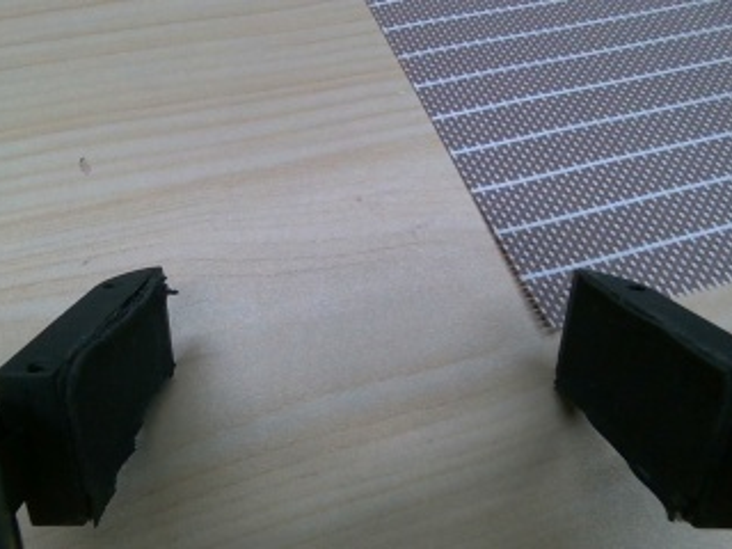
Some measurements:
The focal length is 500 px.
Would you say the spot at (x=298, y=346) is behind the spot at (x=181, y=138), depth-wise, from the camera's view? Write 1 for yes and 0 for no.
0
How far away does the spot at (x=412, y=282) sit from the point where this was shot?
The spot at (x=412, y=282) has a depth from the camera of 11 cm.
As seen in the photo, which lies farther from the camera: the spot at (x=376, y=481) or the spot at (x=383, y=69)?
In terms of distance to the camera, between the spot at (x=376, y=481) and the spot at (x=383, y=69) the larger belongs to the spot at (x=383, y=69).
What's the length of the vector from the spot at (x=181, y=138) to the spot at (x=298, y=346)?
The spot at (x=298, y=346) lies at a distance from the spot at (x=181, y=138) of about 7 cm.
I'd like the distance from the camera to the spot at (x=511, y=378).
From the look of it, the spot at (x=511, y=378) is 10 cm from the camera.
The spot at (x=508, y=442) and the spot at (x=376, y=481): distance?
The Euclidean distance from the spot at (x=508, y=442) to the spot at (x=376, y=481) measures 3 cm.
What's the range from the camera to the spot at (x=508, y=442)?
Seen from the camera, the spot at (x=508, y=442) lies at a depth of 10 cm.
Find the real distance, not the image one, between the spot at (x=383, y=69) and the spot at (x=412, y=282).
The Euclidean distance from the spot at (x=383, y=69) to the spot at (x=412, y=282) measures 7 cm.
